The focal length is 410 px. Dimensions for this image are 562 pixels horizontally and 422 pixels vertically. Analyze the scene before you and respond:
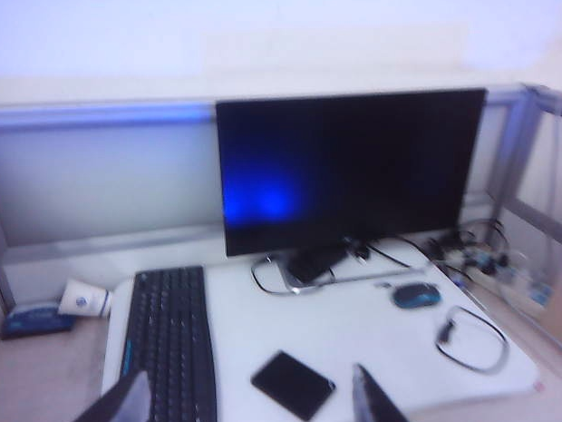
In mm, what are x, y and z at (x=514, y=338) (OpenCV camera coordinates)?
(484, 265, 851)

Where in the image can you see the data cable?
[474,341]

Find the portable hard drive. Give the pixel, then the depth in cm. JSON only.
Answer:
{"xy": [293, 385], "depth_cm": 66.5}

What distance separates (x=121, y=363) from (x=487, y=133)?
953 millimetres

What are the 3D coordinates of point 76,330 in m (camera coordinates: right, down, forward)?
(-0.417, 0.245, 0.852)

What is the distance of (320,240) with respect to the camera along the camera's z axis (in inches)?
35.06

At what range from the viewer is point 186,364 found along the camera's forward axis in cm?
68.6

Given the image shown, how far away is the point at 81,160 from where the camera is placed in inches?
31.37

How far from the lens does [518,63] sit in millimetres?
985

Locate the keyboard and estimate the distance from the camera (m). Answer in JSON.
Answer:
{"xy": [170, 341], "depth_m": 0.729}

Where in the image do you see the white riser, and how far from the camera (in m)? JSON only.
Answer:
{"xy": [352, 341], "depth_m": 0.762}

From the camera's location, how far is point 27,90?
29.18 inches

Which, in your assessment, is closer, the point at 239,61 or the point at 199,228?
the point at 239,61

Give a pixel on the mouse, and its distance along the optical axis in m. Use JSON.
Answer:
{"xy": [415, 295], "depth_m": 0.840}

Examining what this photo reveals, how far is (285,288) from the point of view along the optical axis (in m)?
0.896

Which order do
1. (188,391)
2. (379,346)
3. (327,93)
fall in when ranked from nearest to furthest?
(188,391) < (379,346) < (327,93)

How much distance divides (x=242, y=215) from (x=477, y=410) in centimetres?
54.2

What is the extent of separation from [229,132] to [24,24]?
38.3cm

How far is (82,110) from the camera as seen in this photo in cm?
74.0

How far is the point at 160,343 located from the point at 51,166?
15.43 inches

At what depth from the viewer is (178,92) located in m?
0.813
